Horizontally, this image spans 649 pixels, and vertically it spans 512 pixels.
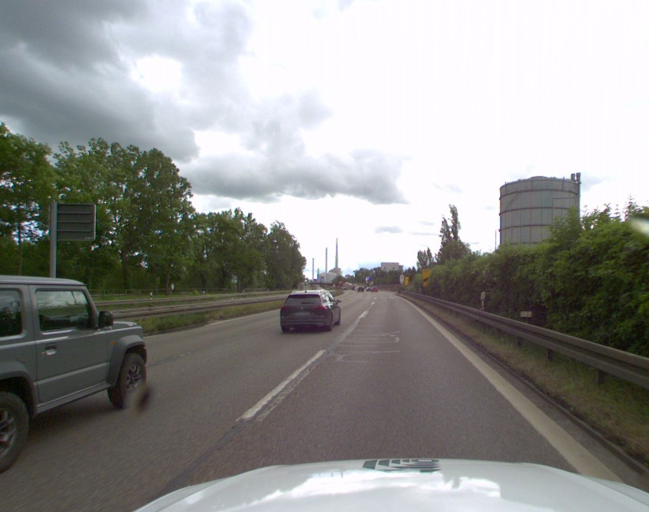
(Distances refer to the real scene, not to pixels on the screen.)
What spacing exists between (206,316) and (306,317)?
1115 centimetres

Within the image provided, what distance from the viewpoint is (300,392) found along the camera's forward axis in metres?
6.73

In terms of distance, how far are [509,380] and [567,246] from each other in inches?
117

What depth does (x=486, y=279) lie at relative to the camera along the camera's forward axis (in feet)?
52.4

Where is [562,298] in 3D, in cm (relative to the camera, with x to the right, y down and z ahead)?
(475, 82, 859)

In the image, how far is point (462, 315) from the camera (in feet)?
57.2

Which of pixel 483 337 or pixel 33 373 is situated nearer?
pixel 33 373

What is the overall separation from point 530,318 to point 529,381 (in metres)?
3.25

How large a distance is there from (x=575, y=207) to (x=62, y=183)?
44.5m

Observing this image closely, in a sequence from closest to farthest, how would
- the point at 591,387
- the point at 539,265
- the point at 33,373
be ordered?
the point at 33,373
the point at 591,387
the point at 539,265

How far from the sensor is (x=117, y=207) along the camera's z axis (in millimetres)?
48138

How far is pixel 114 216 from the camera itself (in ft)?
162

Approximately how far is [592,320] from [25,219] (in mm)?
45520

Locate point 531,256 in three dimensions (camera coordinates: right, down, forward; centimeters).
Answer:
(510, 0, 1074)

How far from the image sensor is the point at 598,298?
258 inches

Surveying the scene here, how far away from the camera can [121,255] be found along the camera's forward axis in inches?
2290

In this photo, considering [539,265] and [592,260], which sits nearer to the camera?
[592,260]

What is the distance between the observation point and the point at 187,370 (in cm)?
923

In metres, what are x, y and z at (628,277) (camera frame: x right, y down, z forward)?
(4.03, 0.27, 5.61)

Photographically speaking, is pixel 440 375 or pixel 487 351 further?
pixel 487 351

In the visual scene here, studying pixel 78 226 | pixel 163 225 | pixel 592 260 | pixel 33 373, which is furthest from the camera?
pixel 163 225

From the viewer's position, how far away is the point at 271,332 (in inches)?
656

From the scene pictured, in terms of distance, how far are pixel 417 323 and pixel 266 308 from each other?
16476 millimetres
